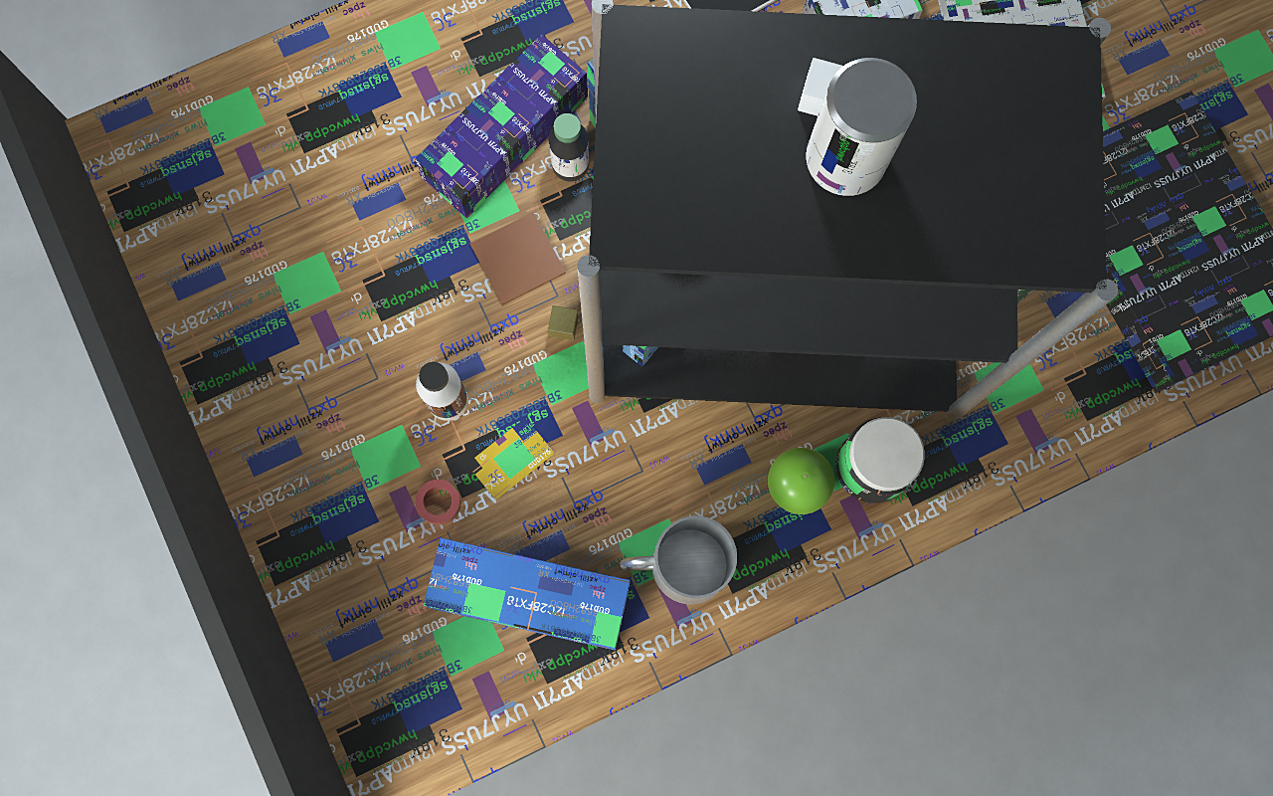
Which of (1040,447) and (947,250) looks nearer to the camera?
(947,250)

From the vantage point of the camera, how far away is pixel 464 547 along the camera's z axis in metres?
1.50

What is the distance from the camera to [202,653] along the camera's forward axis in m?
2.16

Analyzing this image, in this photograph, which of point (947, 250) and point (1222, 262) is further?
point (1222, 262)

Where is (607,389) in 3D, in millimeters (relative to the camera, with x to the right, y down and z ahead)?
(-34, -10, 1603)

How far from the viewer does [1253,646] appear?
86.06 inches

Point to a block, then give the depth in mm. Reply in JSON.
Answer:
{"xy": [563, 322], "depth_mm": 1598}

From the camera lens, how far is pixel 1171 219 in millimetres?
1608

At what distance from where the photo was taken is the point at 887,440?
150.9 centimetres

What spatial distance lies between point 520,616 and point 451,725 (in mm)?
158

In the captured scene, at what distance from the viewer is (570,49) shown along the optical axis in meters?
1.70

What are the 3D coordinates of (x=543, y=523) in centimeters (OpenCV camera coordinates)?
(-10.6, 14.3, 158.1)

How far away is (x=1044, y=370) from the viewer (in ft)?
5.33

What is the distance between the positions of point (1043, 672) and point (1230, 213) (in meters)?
0.86

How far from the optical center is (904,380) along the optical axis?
1.61 m

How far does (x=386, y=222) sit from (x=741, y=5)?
0.51 meters

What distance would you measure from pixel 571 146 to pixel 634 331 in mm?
315

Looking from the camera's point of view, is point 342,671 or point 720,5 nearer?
point 342,671
